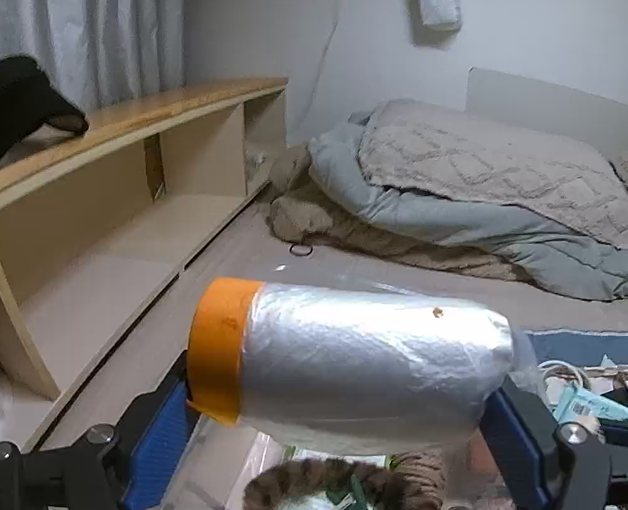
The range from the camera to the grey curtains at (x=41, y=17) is 500 mm.
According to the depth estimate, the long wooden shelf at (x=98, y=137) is 419 mm from the camera.
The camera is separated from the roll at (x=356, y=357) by 91 mm.
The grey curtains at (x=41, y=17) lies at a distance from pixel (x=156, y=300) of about 610 mm.
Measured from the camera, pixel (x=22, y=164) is 309 mm away.
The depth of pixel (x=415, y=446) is 96 mm.
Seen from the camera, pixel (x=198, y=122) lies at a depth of 881 mm.
